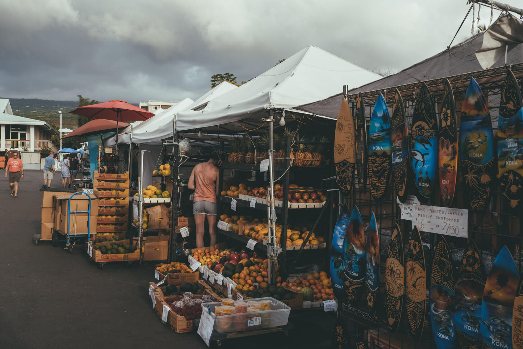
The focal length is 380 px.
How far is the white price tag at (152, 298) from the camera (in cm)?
483.6
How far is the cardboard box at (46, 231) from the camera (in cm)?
839.1
